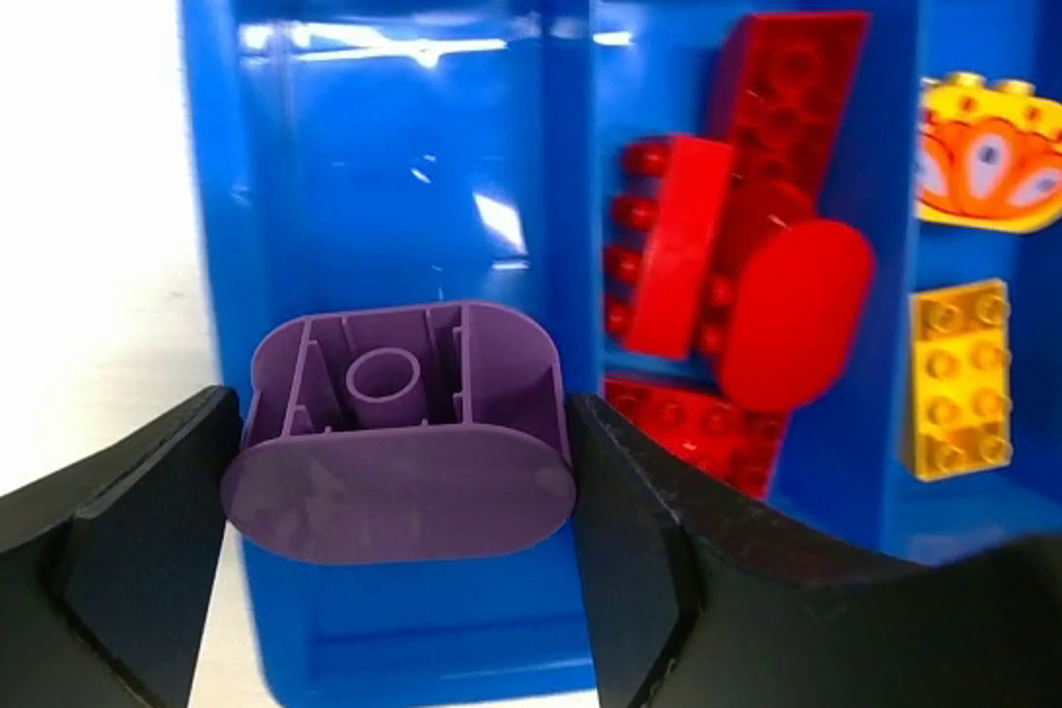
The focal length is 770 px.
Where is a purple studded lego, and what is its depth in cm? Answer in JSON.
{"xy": [405, 440], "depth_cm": 12.1}
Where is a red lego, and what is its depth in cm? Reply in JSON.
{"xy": [668, 228], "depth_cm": 21.7}
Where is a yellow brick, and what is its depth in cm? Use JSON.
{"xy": [957, 432], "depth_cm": 25.0}
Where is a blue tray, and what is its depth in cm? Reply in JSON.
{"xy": [434, 37], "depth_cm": 23.2}
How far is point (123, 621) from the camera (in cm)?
9.4
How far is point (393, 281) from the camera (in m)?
0.247
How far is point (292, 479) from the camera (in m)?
0.127
